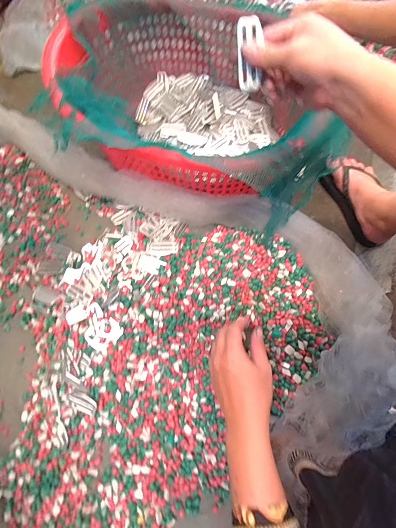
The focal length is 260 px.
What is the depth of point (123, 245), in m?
0.543
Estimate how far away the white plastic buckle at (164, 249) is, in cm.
53.7
